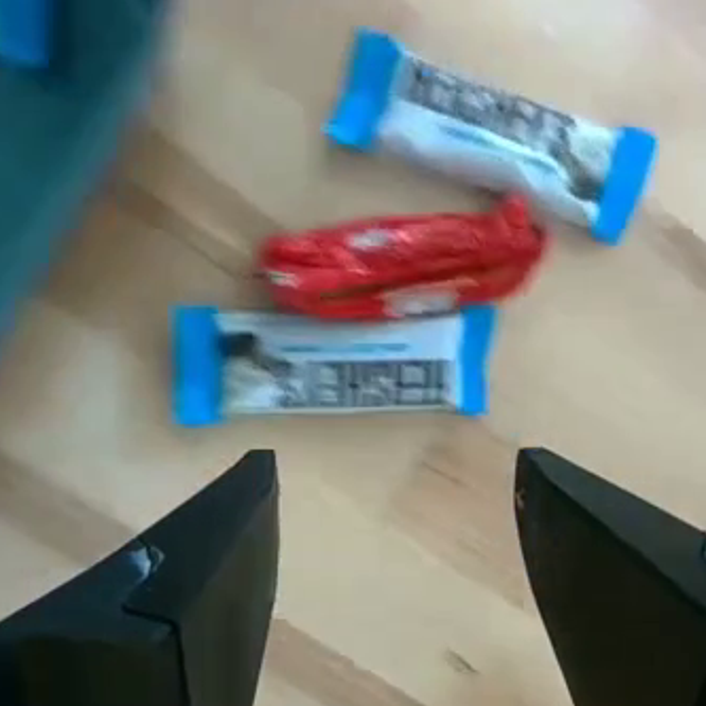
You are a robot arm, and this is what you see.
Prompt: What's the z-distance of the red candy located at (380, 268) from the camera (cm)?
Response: Around 18.9 centimetres.

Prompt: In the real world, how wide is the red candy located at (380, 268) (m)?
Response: About 0.028 metres across.

